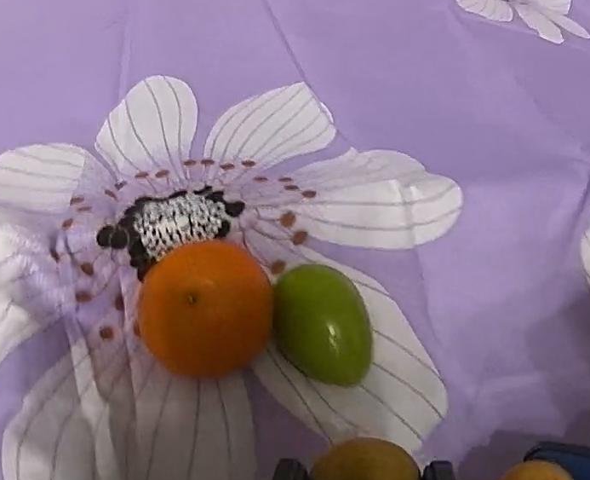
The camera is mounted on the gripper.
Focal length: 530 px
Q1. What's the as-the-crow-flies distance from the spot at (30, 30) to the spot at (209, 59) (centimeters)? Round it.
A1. Approx. 13 cm

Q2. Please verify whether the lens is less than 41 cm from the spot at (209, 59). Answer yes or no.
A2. Yes

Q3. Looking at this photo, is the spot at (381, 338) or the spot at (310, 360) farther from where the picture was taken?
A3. The spot at (381, 338)

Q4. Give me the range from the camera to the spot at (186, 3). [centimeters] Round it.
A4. Approx. 34 cm

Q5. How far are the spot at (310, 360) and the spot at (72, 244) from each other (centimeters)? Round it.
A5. Approx. 9 cm

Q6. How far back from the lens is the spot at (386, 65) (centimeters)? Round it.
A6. Approx. 33 cm

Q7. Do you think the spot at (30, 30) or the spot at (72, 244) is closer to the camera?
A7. The spot at (72, 244)

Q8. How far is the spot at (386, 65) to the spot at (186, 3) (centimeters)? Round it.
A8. Approx. 15 cm

